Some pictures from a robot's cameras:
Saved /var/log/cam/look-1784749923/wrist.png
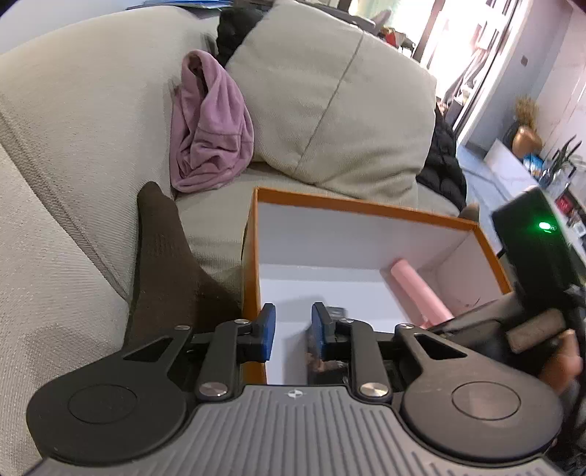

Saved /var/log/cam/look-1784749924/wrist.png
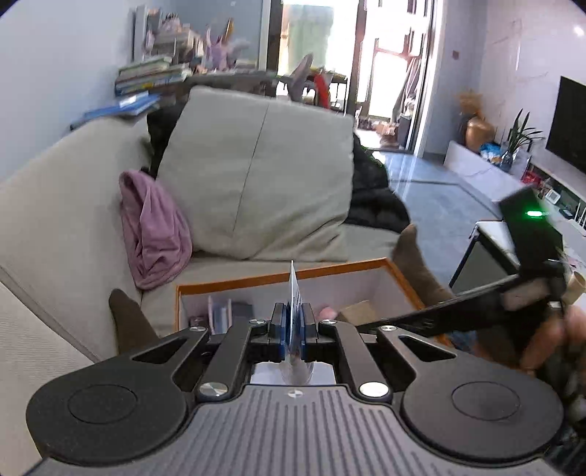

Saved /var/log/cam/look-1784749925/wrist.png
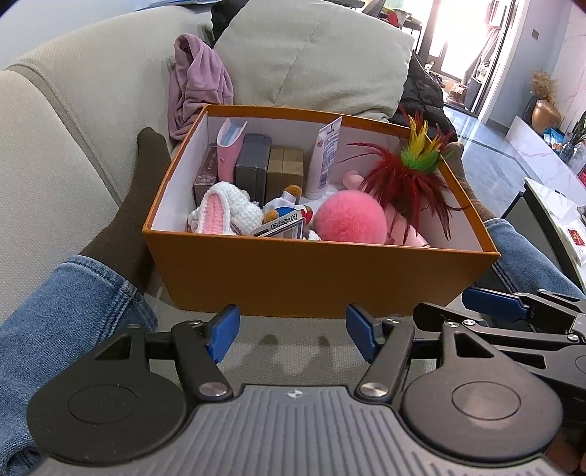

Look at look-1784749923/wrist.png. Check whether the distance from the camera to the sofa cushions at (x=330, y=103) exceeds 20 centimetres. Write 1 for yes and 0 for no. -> 1
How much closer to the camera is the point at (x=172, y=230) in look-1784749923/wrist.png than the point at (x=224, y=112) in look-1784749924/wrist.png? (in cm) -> 26.9 centimetres
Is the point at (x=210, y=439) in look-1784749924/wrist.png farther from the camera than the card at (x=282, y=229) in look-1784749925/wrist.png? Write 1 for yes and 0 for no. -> 0
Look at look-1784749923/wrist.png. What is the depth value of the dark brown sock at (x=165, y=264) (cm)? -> 25.0 centimetres
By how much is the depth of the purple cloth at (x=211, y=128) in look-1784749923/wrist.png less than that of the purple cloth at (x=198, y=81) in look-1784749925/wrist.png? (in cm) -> 6.0 centimetres
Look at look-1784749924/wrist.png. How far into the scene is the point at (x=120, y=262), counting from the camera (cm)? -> 40.2 centimetres
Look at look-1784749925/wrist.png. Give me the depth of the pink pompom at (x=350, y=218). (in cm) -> 26.4 centimetres
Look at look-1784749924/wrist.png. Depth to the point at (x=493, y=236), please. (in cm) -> 71.4 centimetres
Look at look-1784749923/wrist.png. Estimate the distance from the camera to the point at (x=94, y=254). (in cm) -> 20.7 centimetres
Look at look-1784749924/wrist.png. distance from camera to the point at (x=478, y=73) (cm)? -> 184.6 centimetres
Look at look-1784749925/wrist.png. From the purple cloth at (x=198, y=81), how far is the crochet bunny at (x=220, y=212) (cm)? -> 31.8 centimetres
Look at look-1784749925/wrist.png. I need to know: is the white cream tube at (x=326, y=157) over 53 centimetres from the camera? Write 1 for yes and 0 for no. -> 0
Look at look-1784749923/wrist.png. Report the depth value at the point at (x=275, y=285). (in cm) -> 29.5 centimetres
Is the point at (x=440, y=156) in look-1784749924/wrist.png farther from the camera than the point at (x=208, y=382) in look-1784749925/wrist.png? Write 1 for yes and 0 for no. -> 1
